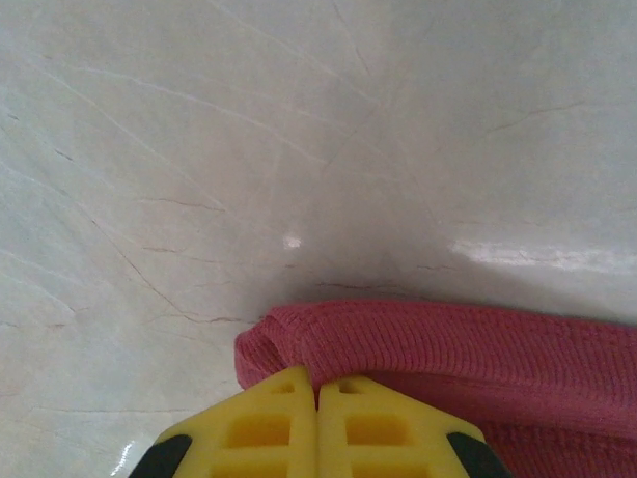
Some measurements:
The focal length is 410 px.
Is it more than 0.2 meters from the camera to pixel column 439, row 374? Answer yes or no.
No
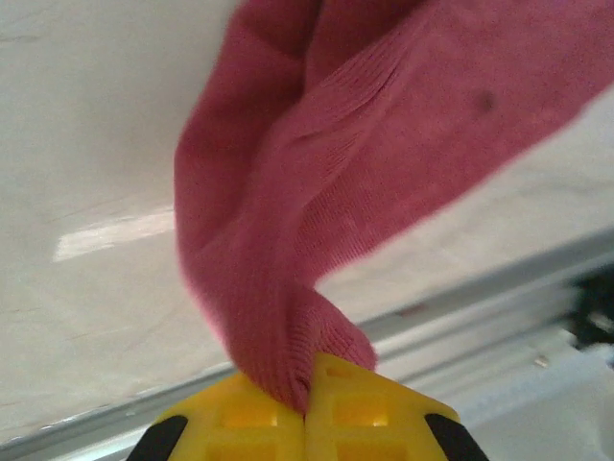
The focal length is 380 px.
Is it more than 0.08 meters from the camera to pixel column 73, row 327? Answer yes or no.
Yes
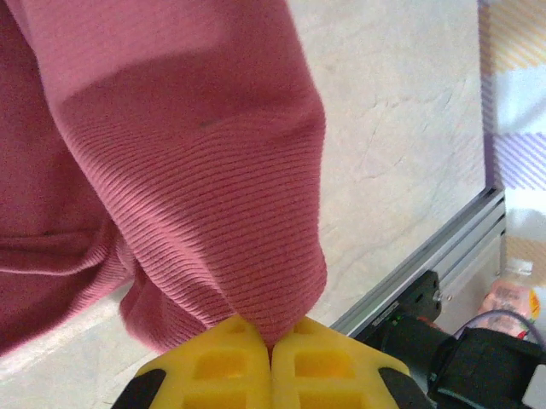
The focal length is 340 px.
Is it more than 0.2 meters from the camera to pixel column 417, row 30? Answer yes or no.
Yes
